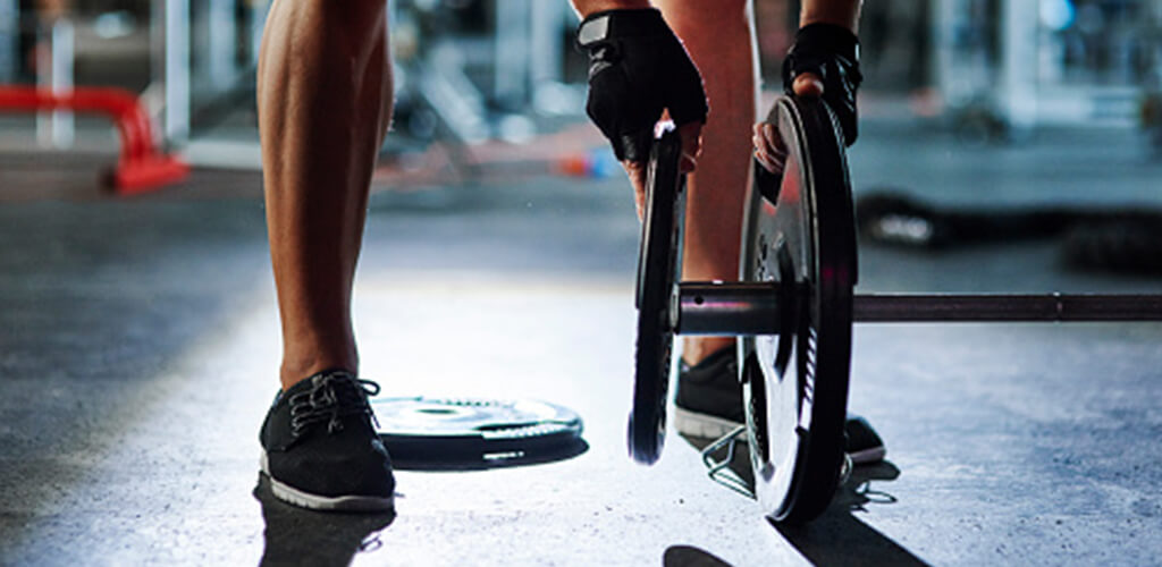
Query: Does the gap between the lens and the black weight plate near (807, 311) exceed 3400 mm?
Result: No
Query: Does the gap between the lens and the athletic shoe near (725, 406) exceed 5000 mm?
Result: No
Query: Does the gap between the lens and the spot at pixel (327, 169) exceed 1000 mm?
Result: Yes
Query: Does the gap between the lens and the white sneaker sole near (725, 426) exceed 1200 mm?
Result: Yes
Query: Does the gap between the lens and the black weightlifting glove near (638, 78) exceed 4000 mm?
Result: No
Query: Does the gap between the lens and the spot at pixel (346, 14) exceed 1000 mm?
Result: Yes
